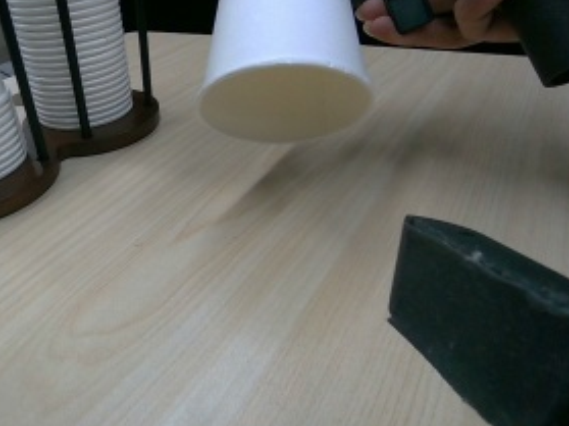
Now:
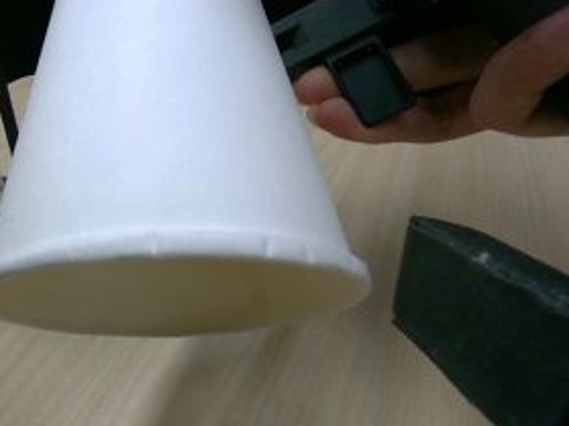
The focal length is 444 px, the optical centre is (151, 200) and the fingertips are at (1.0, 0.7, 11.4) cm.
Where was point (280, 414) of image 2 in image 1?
[308, 206]
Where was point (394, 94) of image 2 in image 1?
[422, 13]
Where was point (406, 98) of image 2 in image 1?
[429, 16]
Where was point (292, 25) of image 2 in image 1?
out of view
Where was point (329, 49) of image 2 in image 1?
out of view
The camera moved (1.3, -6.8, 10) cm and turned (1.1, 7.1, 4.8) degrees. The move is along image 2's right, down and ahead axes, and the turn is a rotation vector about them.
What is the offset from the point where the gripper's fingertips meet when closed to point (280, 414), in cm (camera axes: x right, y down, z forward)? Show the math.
In image 1: (308, 206)
Lens distortion: small
Corrected for the turn = (308, 206) rotated by (-1.1, -7.1, -4.8) degrees = (249, 204)
Shift in y = 204 - 414 = -210 px
Pixels from centre = 204 - 200 = 4 px
Depth = (focal length * move down - pixels from centre * move ahead) / shift = (444 * (-6.8) - 4 * 10) / (-210) = (-3019.2 - 40) / (-210) = -3059.2 / (-210) = 14.6 cm
Right of the camera = (x - centre x) * depth / focal length = (280 - 151) * 14.6 / 444 = 4.2 cm
Down from the camera = (y - centre y) * depth / focal length = (414 - 200) * 14.6 / 444 = 7.0 cm
Offset = (right, down, depth) - fingertips = (4.2, 7.0, 14.6) - (1.0, 0.7, 11.4) = (3.2, 6.3, 3.2) cm
Between the fingers? no
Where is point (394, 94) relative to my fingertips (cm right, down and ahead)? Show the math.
In image 1: (422, 13)
Lens distortion: small
Corrected for the turn = (422, 13) rotated by (-1.1, -7.1, -4.8) degrees = (335, 16)
Shift in y = 16 - 94 = -78 px
Pixels from centre = 16 - 200 = -184 px
Depth = (focal length * move down - pixels from centre * move ahead) / shift = (444 * (-6.8) - (-184) * 10) / (-78) = (-3019.2 - (-1840)) / (-78) = -1179.2 / (-78) = 15.1 cm
Right of the camera = (x - centre x) * depth / focal length = (394 - 151) * 15.1 / 444 = 8.3 cm
Down from the camera = (y - centre y) * depth / focal length = (94 - 200) * 15.1 / 444 = -3.6 cm
Offset = (right, down, depth) - fingertips = (8.3, -3.6, 15.1) - (1.0, 0.7, 11.4) = (7.3, -4.3, 3.7) cm
Between the fingers? no
